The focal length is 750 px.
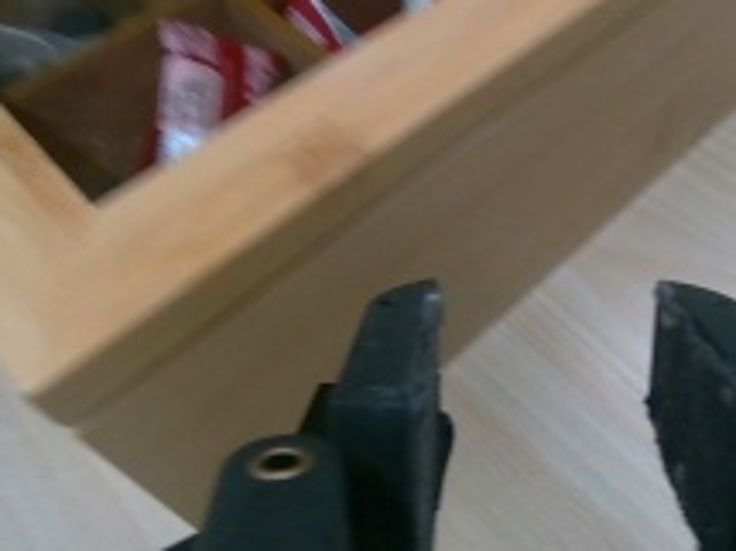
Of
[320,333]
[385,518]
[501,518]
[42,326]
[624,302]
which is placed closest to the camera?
[385,518]

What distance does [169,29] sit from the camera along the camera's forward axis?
16.1 cm

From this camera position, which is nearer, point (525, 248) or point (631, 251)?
point (525, 248)

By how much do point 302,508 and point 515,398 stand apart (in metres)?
0.135

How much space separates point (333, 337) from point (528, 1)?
3.02 inches

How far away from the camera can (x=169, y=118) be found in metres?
0.155

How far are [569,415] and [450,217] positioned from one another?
0.216ft

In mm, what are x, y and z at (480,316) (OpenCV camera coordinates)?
(30, 11, 194)

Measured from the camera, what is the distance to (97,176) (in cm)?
19.1

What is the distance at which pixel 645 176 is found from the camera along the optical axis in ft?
0.701

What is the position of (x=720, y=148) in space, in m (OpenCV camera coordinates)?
(0.113, -0.041, 0.226)

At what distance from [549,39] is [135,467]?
0.108 m

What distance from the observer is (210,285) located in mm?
119

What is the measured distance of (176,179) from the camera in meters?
0.128

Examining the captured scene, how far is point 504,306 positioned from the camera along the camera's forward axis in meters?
0.202

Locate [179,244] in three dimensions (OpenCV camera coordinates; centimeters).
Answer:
(-2.8, -0.5, 12.1)

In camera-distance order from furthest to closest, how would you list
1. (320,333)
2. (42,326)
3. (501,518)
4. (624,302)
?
(624,302), (501,518), (320,333), (42,326)

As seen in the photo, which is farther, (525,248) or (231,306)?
(525,248)

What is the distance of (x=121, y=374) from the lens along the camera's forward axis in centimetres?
11.8

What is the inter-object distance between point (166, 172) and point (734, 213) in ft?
0.540

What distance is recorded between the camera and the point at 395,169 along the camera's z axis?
0.133m

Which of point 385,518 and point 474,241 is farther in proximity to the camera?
point 474,241

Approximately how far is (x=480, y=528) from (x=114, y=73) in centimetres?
13.4
